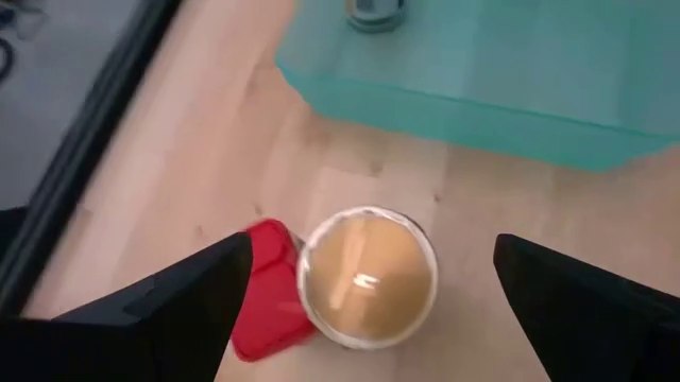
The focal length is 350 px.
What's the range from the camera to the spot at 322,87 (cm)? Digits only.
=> 23.8
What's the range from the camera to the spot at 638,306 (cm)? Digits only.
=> 6.2
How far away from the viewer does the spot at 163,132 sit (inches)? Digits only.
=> 12.3
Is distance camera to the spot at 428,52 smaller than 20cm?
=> Nope.
